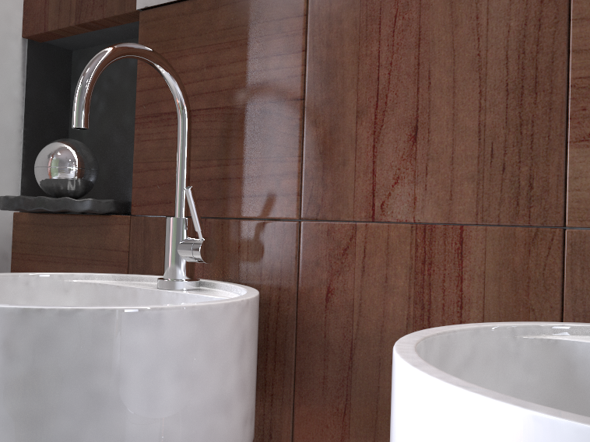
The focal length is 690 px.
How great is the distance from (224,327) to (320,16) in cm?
41

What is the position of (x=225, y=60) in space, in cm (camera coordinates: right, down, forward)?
(-10, -22, 95)

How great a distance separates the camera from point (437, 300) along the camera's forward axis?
0.76 m

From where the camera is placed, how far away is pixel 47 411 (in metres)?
0.59

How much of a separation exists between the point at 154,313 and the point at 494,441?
0.37 meters

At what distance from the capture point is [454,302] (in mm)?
753

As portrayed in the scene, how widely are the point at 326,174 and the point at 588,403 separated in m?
0.39

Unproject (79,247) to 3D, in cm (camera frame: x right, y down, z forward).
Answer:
(-35, 4, 112)

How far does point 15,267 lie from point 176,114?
18.1 inches

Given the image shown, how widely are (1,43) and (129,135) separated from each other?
28 cm

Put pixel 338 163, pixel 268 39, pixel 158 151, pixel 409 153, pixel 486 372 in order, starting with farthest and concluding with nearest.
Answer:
pixel 158 151, pixel 268 39, pixel 338 163, pixel 409 153, pixel 486 372

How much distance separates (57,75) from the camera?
1.30 meters

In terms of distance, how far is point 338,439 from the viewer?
83cm

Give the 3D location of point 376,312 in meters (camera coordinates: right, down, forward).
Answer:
(0.09, 0.11, 0.81)

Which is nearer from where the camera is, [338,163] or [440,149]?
[440,149]

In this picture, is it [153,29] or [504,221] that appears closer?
[504,221]

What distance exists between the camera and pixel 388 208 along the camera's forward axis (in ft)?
2.63

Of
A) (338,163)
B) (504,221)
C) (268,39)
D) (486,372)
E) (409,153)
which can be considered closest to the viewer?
(486,372)

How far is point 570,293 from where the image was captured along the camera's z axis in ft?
2.25

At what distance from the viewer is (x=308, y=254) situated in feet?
2.83

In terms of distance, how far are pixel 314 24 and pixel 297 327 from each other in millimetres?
382

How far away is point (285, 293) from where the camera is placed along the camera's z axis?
2.89 ft

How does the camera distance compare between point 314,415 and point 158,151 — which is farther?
point 158,151
